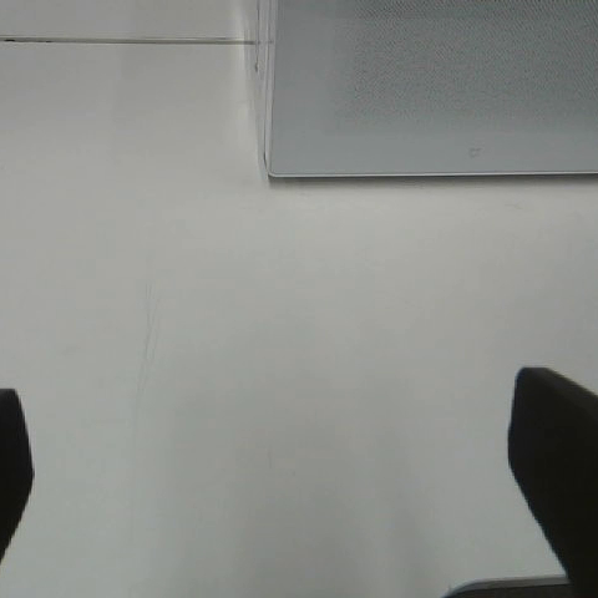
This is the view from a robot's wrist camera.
Question: For a straight-on approach to the microwave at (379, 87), what lateral and vertical repositioning does the gripper need first? Use cm. Answer in JSON. Use signs: + is right and up.
Answer: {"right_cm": 8.9, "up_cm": 3.6}

Question: Forward distance along the approach axis, fingertips to the microwave? Use cm. Answer in JSON.
Answer: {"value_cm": 39.8}

